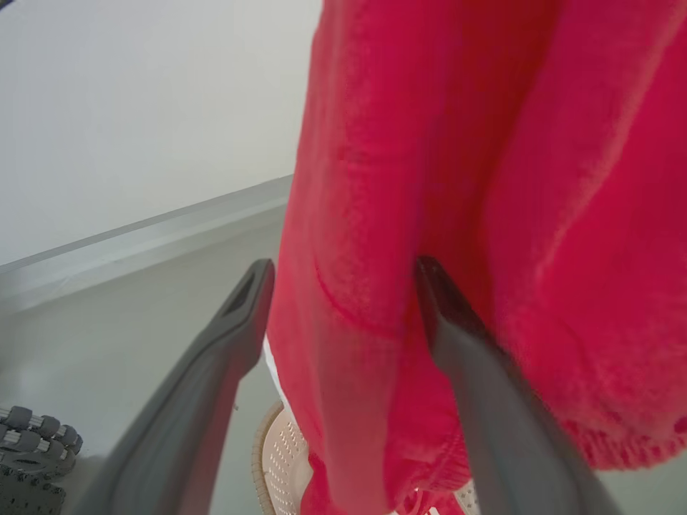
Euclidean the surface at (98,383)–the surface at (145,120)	43 cm.
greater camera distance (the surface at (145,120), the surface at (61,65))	The surface at (145,120).
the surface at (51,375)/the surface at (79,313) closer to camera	The surface at (51,375).
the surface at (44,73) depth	48 cm.
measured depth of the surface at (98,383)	49 cm.
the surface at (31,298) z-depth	63 cm.
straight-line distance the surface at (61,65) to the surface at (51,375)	46 cm.
